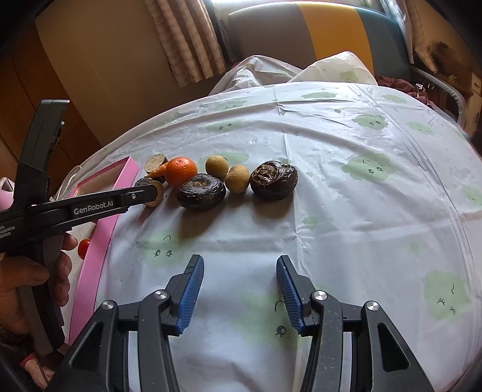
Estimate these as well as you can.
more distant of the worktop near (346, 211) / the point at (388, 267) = worktop near (346, 211)
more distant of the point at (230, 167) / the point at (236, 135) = point at (236, 135)
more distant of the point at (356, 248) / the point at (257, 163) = point at (257, 163)
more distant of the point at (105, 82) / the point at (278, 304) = point at (105, 82)
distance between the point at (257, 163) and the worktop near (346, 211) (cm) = 11.1
